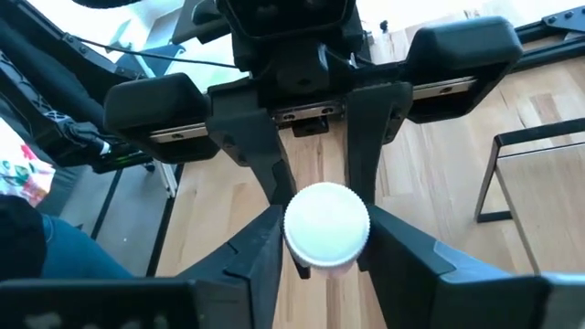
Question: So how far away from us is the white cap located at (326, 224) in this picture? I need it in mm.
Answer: 88 mm.

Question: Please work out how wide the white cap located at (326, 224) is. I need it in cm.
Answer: 2.6 cm.

